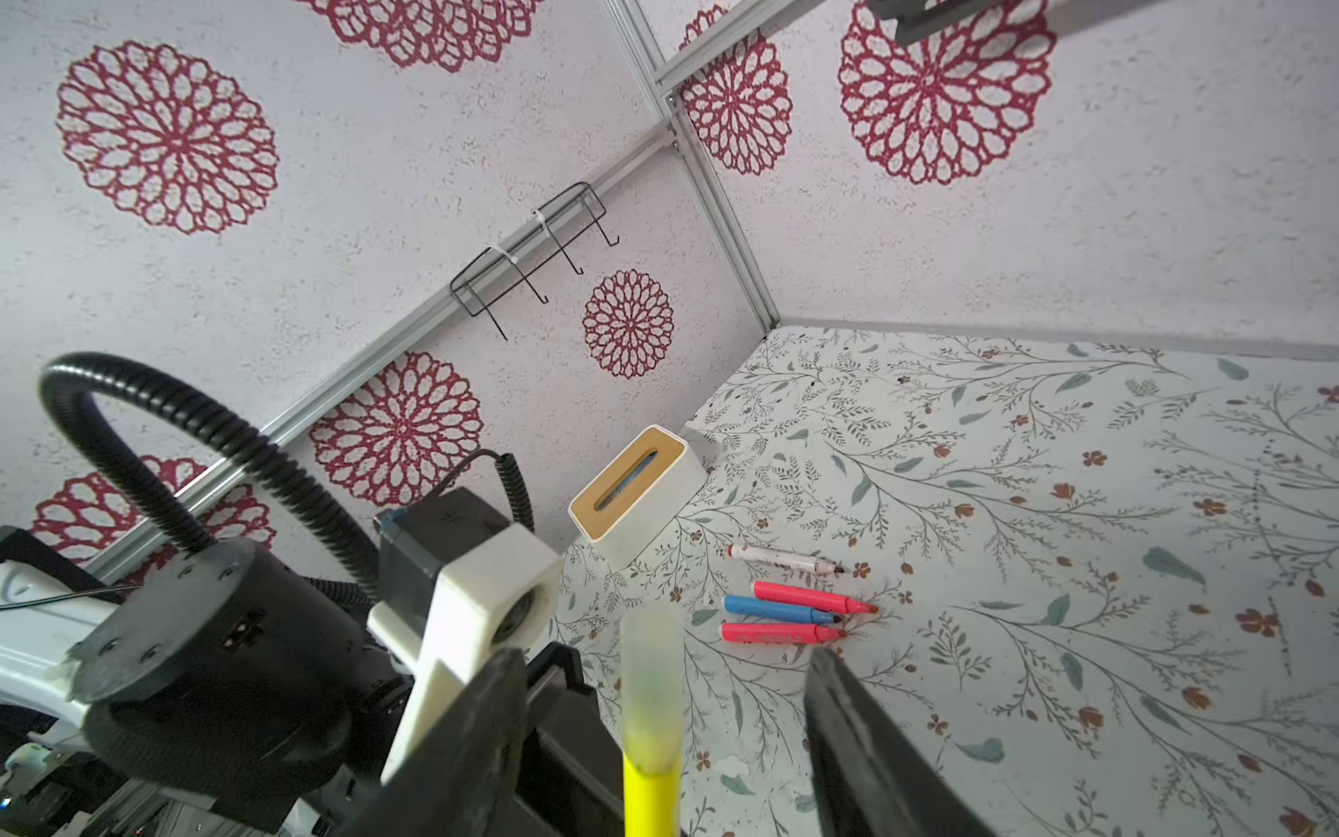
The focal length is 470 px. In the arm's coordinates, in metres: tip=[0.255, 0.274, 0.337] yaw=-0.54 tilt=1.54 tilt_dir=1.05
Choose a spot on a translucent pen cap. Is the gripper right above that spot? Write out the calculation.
Translucent pen cap: at (653, 681)
Spot straight below the gripper: below the picture
Offset right in the picture ~ -0.010 m
Offset up in the picture ~ 0.009 m
Picture right, in the arm's axes = (cos(yaw), sin(yaw)) = (cos(-0.54), sin(-0.54)) = (0.858, -0.514)
Picture up, in the arm's axes = (-sin(yaw), cos(yaw)) = (0.514, 0.858)
Move = offset right * picture right + offset up * picture up = -0.010 * (0.858, -0.514) + 0.009 * (0.514, 0.858) = (-0.004, 0.013) m
Goal = tip + move = (0.255, 0.274) + (-0.004, 0.013) = (0.251, 0.287) m
Distance to move = sqrt((-0.004)**2 + 0.013**2) = 0.014 m
Lined up (within 0.02 m)? 0.014 < 0.02, so yes
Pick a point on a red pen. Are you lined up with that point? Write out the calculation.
Red pen: at (811, 598)
Spot straight below the gripper: below the picture
Offset right in the picture ~ -0.020 m
Offset up in the picture ~ 0.240 m
Picture right, in the arm's axes = (cos(yaw), sin(yaw)) = (cos(-0.54), sin(-0.54)) = (0.858, -0.514)
Picture up, in the arm's axes = (-sin(yaw), cos(yaw)) = (0.514, 0.858)
Move = offset right * picture right + offset up * picture up = -0.020 * (0.858, -0.514) + 0.240 * (0.514, 0.858) = (0.106, 0.216) m
Goal = tip + move = (0.255, 0.274) + (0.106, 0.216) = (0.361, 0.490) m
Distance to move = sqrt(0.106**2 + 0.216**2) = 0.241 m
Lined up (within 0.02 m)? 0.241 >= 0.02, so no
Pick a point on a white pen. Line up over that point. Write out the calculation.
White pen: at (783, 559)
Spot straight below the gripper: below the picture
Offset right in the picture ~ -0.034 m
Offset up in the picture ~ 0.290 m
Picture right, in the arm's axes = (cos(yaw), sin(yaw)) = (cos(-0.54), sin(-0.54)) = (0.858, -0.514)
Picture up, in the arm's axes = (-sin(yaw), cos(yaw)) = (0.514, 0.858)
Move = offset right * picture right + offset up * picture up = -0.034 * (0.858, -0.514) + 0.290 * (0.514, 0.858) = (0.120, 0.266) m
Goal = tip + move = (0.255, 0.274) + (0.120, 0.266) = (0.375, 0.540) m
Distance to move = sqrt(0.120**2 + 0.266**2) = 0.292 m
Lined up already (within 0.02 m)? 0.292 >= 0.02, so no
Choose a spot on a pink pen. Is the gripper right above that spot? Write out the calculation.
Pink pen: at (778, 633)
Spot straight below the gripper: below the picture
Offset right in the picture ~ -0.059 m
Offset up in the picture ~ 0.220 m
Picture right, in the arm's axes = (cos(yaw), sin(yaw)) = (cos(-0.54), sin(-0.54)) = (0.858, -0.514)
Picture up, in the arm's axes = (-sin(yaw), cos(yaw)) = (0.514, 0.858)
Move = offset right * picture right + offset up * picture up = -0.059 * (0.858, -0.514) + 0.220 * (0.514, 0.858) = (0.062, 0.219) m
Goal = tip + move = (0.255, 0.274) + (0.062, 0.219) = (0.317, 0.493) m
Distance to move = sqrt(0.062**2 + 0.219**2) = 0.228 m
Lined up (within 0.02 m)? 0.228 >= 0.02, so no
